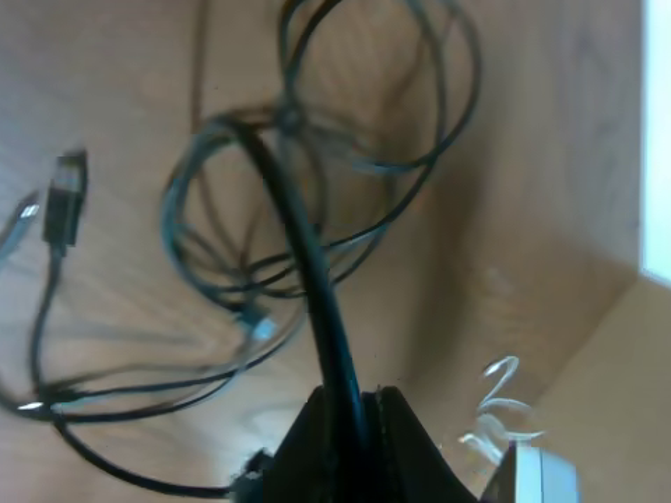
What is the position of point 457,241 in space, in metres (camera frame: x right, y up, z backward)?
(0.127, 0.011, -0.465)

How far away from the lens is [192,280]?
0.993ft

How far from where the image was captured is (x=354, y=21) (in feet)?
0.924

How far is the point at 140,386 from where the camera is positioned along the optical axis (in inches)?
12.58

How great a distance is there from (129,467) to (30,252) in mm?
197

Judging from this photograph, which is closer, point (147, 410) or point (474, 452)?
point (147, 410)

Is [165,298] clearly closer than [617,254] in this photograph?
Yes

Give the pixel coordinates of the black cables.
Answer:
(312,266)

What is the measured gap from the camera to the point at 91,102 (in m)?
0.223

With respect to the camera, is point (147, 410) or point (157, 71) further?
point (147, 410)

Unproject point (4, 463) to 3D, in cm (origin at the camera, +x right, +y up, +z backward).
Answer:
(-20.4, -13.1, -28.8)

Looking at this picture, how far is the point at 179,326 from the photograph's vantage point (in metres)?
0.315

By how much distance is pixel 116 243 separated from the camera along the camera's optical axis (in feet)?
0.862

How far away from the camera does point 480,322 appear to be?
0.587m

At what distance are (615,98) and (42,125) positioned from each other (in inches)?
22.44

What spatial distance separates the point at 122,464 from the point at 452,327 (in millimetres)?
372

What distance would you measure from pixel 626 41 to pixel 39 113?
54.7 centimetres

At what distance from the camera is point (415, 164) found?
37.4 cm
